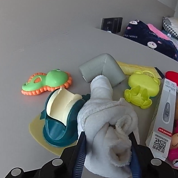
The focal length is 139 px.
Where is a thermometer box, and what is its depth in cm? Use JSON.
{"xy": [163, 123], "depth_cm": 16.7}
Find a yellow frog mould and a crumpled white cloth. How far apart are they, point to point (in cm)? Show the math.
Yellow frog mould: pixel (140, 98), depth ≈ 21.5 cm
Crumpled white cloth: pixel (107, 123), depth ≈ 11.0 cm
Gap across the image ≈ 5.7 cm
Depth gap = 21.5 - 11.0 = 10.5 cm
Distance = √(gap across the image² + depth gap²) = √(5.7² + 10.5²) = 11.9 cm
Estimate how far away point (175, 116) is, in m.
0.19
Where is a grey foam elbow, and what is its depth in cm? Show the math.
Location: (102, 67)
Edge pixels: (87, 82), (117, 63)
Size in pixels = √((117 - 87)² + (82 - 63)²) = 36 px
Physical size ≈ 6.0 cm
Depth = focal length · physical size / size in pixels = 139 · 6.0 / 36 = 23.2 cm
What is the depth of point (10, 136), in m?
0.14
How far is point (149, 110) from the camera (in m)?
0.22
